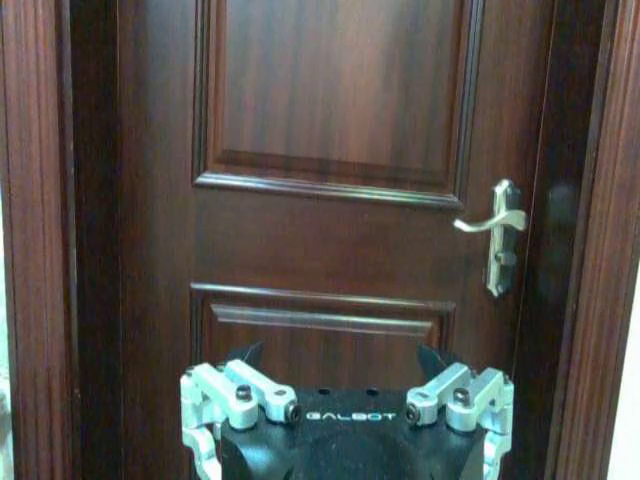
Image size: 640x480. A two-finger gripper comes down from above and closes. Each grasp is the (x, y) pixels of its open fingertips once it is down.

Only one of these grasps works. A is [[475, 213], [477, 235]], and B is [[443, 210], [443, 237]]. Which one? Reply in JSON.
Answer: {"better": "A", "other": "off_balance"}

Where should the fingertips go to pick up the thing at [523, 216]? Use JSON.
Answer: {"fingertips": [[482, 235], [483, 207]]}

